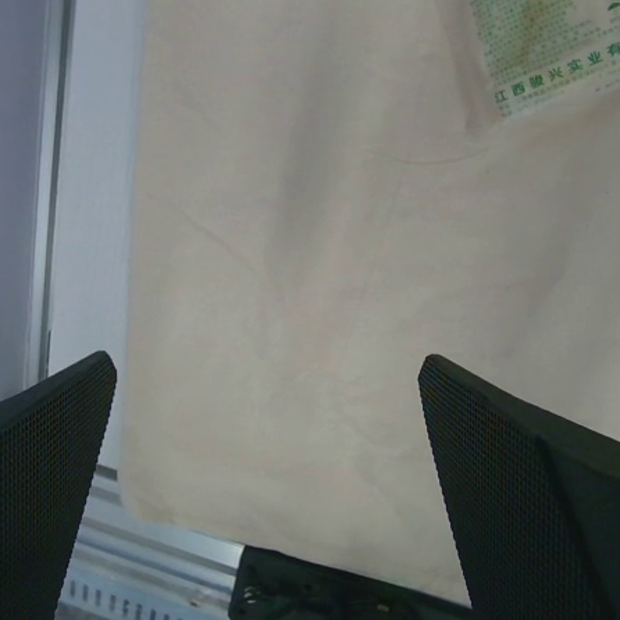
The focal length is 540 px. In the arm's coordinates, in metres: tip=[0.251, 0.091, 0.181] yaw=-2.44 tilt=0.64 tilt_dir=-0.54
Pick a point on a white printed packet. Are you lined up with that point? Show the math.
White printed packet: pixel (565, 22)
Where the gripper would land, going straight down: (336, 253)
Offset right in the image ≈ 0.096 m
Offset up in the image ≈ 0.111 m
Image right, in the arm's axes = (cos(yaw), sin(yaw)) = (cos(-2.44), sin(-2.44)) = (-0.764, -0.645)
Image up, in the arm's axes = (-sin(yaw), cos(yaw)) = (0.645, -0.764)
Move = offset right × image right + offset up × image up = 0.096 × (-0.764, -0.645) + 0.111 × (0.645, -0.764) = (-0.002, -0.147) m
Target = tip + move = (0.251, 0.091) + (-0.002, -0.147) = (0.249, -0.056) m
Distance to move = √((-0.002)² + (-0.147)²) = 0.147 m
Lined up (within 0.02 m)? 0.147 ≥ 0.02, so no
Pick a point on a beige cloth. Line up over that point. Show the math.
Beige cloth: pixel (331, 234)
Where the gripper would land, going straight down: (336, 253)
Offset right in the image ≈ -0.003 m
Offset up in the image ≈ 0.010 m
Image right, in the arm's axes = (cos(yaw), sin(yaw)) = (cos(-2.44), sin(-2.44)) = (-0.764, -0.645)
Image up, in the arm's axes = (-sin(yaw), cos(yaw)) = (0.645, -0.764)
Move = offset right × image right + offset up × image up = -0.003 × (-0.764, -0.645) + 0.010 × (0.645, -0.764) = (0.009, -0.006) m
Target = tip + move = (0.251, 0.091) + (0.009, -0.006) = (0.260, 0.085) m
Distance to move = √(0.009² + (-0.006)²) = 0.011 m
Already lined up (within 0.02 m)? 0.011 < 0.02, so yes
